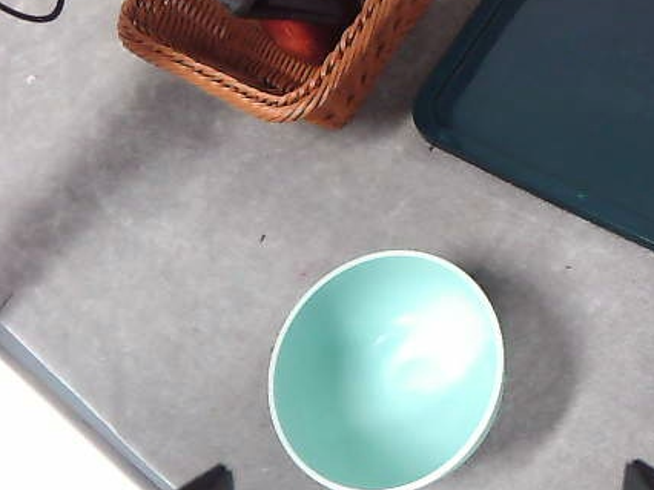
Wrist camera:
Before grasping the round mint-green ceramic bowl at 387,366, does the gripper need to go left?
yes

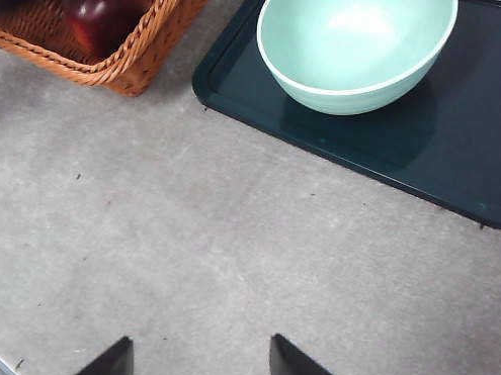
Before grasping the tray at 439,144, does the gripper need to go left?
no

